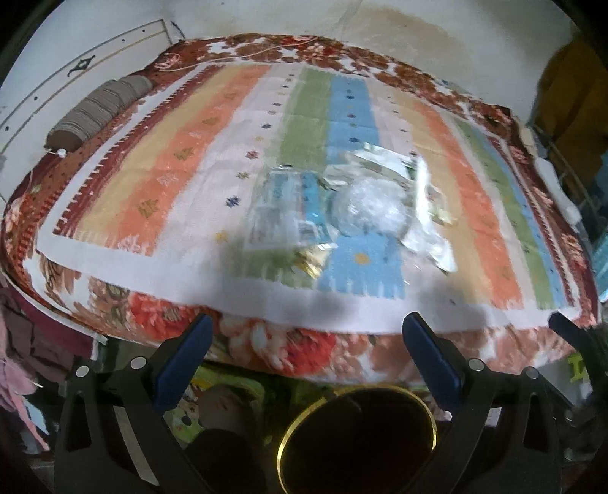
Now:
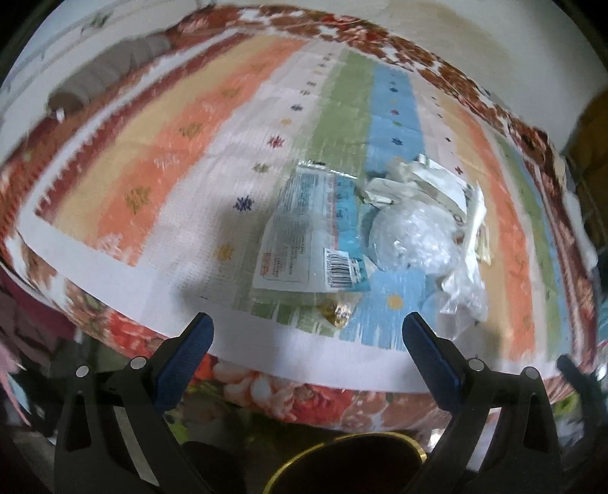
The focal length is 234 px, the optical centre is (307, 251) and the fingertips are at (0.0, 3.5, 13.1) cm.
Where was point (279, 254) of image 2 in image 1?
[262, 230]
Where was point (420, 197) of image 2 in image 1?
[367, 173]
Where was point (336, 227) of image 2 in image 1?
[304, 207]
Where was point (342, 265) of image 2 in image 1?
[310, 230]
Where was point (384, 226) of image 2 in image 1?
[340, 199]
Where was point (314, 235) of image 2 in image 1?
[286, 214]
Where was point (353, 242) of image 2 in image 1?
[318, 215]
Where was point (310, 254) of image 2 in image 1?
[285, 227]
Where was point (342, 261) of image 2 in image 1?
[310, 228]
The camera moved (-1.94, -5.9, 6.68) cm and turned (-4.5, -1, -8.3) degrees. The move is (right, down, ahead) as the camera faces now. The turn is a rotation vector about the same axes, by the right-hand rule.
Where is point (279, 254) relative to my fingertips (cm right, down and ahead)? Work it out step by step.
Same point in image 1: (262, 230)
Lens distortion: small
Corrected for the turn = (262, 230) rotated by (4.5, 1, 8.3) degrees = (271, 205)
Disparity in y = 205 - 254 = -49 px
Pixels from centre = 205 - 251 = -46 px
Depth = (focal length * move down - pixels from centre * move ahead) / disparity = (234 * (-5.9) - (-46) * 6.68) / (-49) = (-1380.6 - (-307.28)) / (-49) = -1073.32 / (-49) = 21.9 cm
Right of the camera = (x - centre x) * depth / focal length = (279 - 307) * 21.9 / 234 = -2.6 cm
Down from the camera = (y - centre y) * depth / focal length = (254 - 251) * 21.9 / 234 = 0.3 cm
From the fingertips = (right, down, depth) - fingertips = (-2.6, 0.3, 21.9) - (0.0, 3.5, 13.1) = (-2.6, -3.2, 8.8) cm
Between the fingers? no
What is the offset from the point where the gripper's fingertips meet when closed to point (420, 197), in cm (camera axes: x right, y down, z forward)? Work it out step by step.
Same point in image 1: (367, 173)
Lens distortion: too large to triangulate
Estimated depth ≈ 22.0 cm
Right of the camera ≈ 11.8 cm
Down from the camera ≈ -5.7 cm
From the fingertips = (right, down, depth) - fingertips = (11.8, -5.7, 22.0) - (0.0, 3.5, 13.1) = (11.8, -9.2, 8.9) cm
Between the fingers? no
